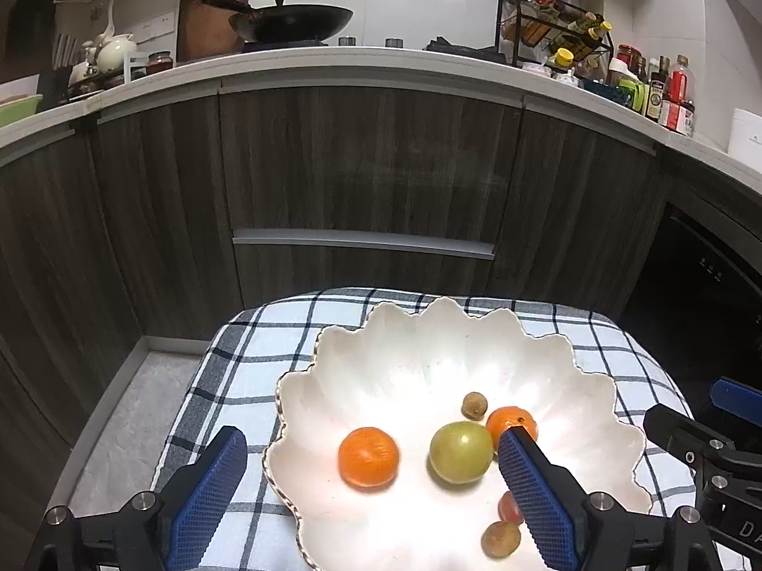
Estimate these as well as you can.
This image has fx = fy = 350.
Vertical direction in the photo, the mandarin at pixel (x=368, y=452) to the white scalloped bowl at pixel (x=403, y=544): down.
Vertical direction in the photo, the green fruit at pixel (x=462, y=444) to the white scalloped bowl at pixel (x=403, y=544): down.
